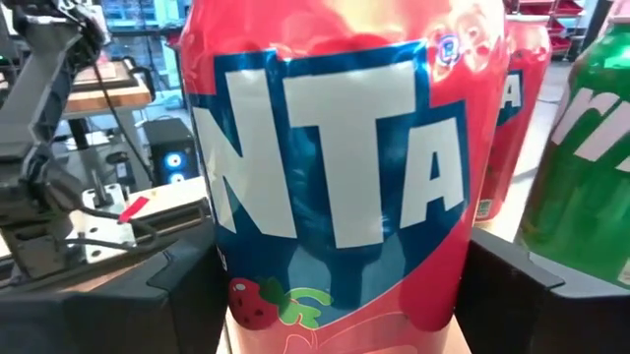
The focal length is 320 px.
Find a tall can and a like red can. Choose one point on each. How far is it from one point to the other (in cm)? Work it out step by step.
Tall can: at (345, 89), depth ~ 5.2 cm
Like red can: at (528, 37), depth ~ 15.5 cm
Gap across the image ~ 11.4 cm
Depth gap = 15.5 - 5.2 = 10.3 cm
Straight-line distance = sqrt(gap across the image**2 + depth gap**2) = sqrt(11.4**2 + 10.3**2) = 15.4 cm
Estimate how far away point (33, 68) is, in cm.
37.5
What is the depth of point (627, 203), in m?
0.117
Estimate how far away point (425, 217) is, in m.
0.064
